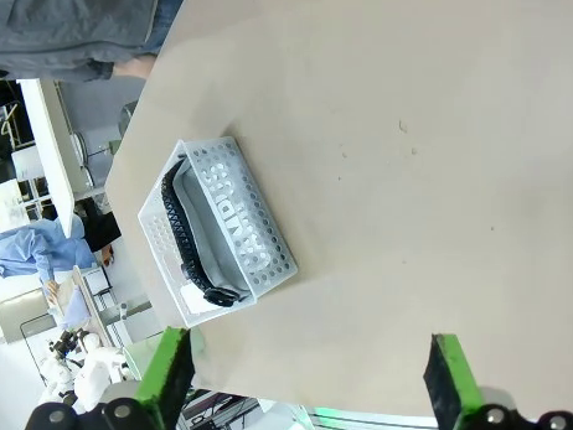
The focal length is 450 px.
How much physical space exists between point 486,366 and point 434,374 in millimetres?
263

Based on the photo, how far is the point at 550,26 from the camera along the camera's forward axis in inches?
8.45

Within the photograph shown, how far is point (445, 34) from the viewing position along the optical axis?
0.273 m

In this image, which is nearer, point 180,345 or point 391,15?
point 180,345

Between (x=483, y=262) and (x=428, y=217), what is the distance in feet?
0.185

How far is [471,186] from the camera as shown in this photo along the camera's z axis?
30.1 cm

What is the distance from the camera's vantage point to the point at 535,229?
27.0 cm

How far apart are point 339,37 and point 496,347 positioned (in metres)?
0.280

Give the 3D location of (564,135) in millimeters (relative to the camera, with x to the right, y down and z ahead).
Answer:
(166, -47, 232)

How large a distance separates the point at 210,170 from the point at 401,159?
220 millimetres

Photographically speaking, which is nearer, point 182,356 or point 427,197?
point 182,356

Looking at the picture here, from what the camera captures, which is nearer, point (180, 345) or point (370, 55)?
point (180, 345)

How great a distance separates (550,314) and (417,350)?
15.1 centimetres

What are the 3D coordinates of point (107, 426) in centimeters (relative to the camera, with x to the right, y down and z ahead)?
(-4.2, 5.0, 9.2)

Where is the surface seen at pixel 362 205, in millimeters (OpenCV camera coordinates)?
(68, -9, 397)

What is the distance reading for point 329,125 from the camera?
394 millimetres

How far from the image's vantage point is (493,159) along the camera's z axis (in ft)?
0.918

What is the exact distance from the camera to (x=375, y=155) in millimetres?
365

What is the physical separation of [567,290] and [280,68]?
1.029 feet

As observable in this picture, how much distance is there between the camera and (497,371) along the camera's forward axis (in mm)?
331

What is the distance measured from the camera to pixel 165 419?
104mm
